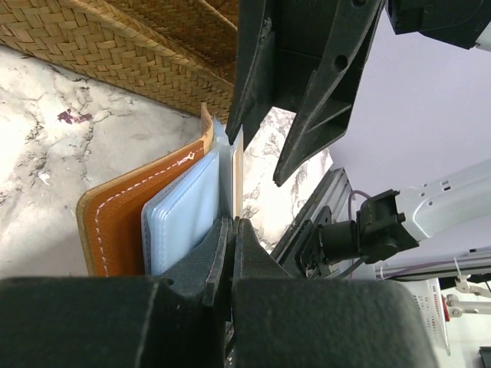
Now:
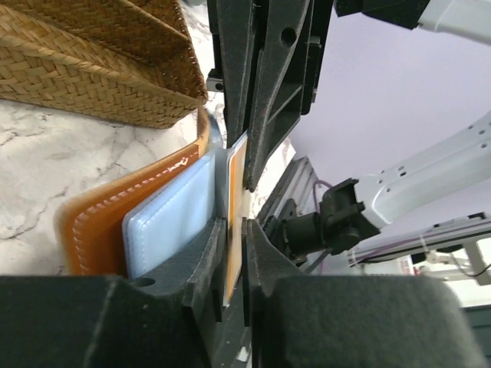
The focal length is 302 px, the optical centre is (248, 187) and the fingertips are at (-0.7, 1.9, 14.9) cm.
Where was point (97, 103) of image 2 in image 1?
[176, 92]
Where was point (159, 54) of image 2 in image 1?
[225, 56]
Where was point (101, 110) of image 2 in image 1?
[178, 99]
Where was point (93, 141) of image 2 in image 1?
[167, 127]
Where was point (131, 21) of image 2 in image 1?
[209, 24]
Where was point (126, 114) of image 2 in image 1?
[196, 106]
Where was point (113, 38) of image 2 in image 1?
[189, 38]
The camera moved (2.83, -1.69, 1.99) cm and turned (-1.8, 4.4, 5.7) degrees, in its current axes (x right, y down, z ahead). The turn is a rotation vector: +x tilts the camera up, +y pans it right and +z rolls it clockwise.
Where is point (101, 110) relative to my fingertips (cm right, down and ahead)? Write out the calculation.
In image 1: (178, 99)
Lens distortion: small
With the camera's turn undone = (178, 99) rotated by (1.8, -4.4, -5.7) degrees = (143, 95)
Disparity in x = 143 − 101 = 42 px
Pixels from centre = 143 − 248 = -105 px
Depth = (focal length × move right − pixels from centre × move ahead) / disparity = (302 × 2.83 − (-105) × 1.99) / 42 = (854.66 − (-208.95)) / 42 = 1063.61 / 42 = 25.3 cm
Right of the camera ≈ -12.4 cm
Down from the camera ≈ -6.6 cm
From the fingertips = (right, down, depth) − fingertips = (-12.4, -6.6, 25.3) − (-0.7, 1.9, 14.9) = (-11.7, -8.5, 10.4) cm
Would the fingertips close on that exact spot? no
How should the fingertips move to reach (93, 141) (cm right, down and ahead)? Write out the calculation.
In image 1: (167, 127)
Lens distortion: small
With the camera's turn undone = (167, 127) rotated by (1.8, -4.4, -5.7) degrees = (135, 125)
Disparity in x = 135 − 93 = 42 px
Pixels from centre = 135 − 248 = -113 px
Depth = (focal length × move right − pixels from centre × move ahead) / disparity = (302 × 2.83 − (-113) × 1.99) / 42 = (854.66 − (-224.87)) / 42 = 1079.53 / 42 = 25.7 cm
Right of the camera = (x − centre x) × depth / focal length = (93 − 248) × 25.7 / 302 = -13.2 cm
Down from the camera = (y − centre y) × depth / focal length = (141 − 187) × 25.7 / 302 = -3.9 cm
From the fingertips = (right, down, depth) − fingertips = (-13.2, -3.9, 25.7) − (-0.7, 1.9, 14.9) = (-12.5, -5.8, 10.8) cm
Would the fingertips close on that exact spot? no
